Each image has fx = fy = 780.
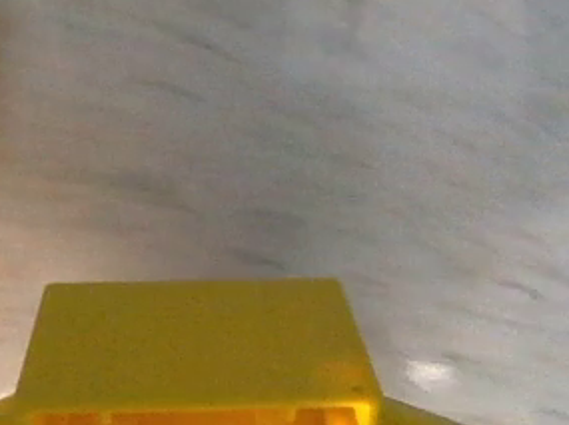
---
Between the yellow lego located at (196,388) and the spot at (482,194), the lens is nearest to the yellow lego located at (196,388).
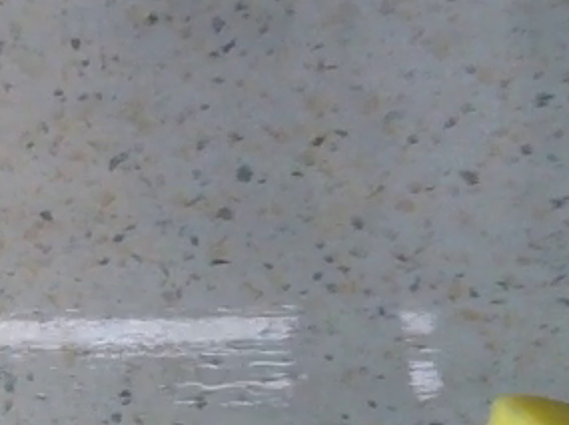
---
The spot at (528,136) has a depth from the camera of 0.179 m.
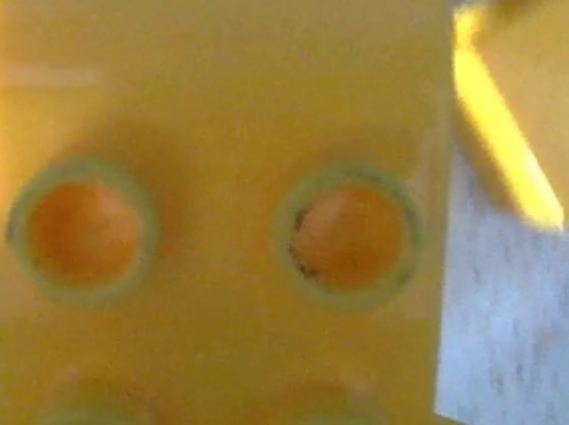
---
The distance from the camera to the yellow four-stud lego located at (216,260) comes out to 0.057 m.
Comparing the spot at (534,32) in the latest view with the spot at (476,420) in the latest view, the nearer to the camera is the spot at (534,32) in the latest view.
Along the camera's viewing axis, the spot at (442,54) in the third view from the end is 0.111 m out.
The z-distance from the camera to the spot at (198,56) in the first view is 0.108 m.
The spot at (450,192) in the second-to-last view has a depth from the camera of 0.182 m.
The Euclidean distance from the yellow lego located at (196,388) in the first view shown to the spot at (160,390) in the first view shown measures 0.003 m.
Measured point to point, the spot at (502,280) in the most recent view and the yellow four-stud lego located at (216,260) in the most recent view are 0.135 m apart.
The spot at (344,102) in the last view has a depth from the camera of 0.056 m.
